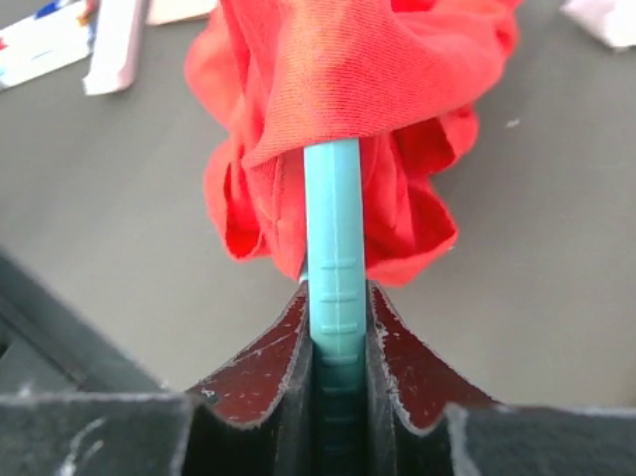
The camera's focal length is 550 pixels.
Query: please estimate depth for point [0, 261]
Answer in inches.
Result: Around 19.2 inches.
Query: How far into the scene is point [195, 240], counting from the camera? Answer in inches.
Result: Around 17.3 inches.
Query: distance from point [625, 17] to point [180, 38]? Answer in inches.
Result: Around 14.5 inches.
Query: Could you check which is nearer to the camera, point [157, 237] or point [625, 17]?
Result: Point [625, 17].
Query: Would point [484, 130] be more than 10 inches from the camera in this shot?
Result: Yes.
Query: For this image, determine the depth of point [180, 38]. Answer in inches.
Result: Around 19.9 inches.
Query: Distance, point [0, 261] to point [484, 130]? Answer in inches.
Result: Around 16.4 inches.
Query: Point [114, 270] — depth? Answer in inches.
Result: Around 17.8 inches.
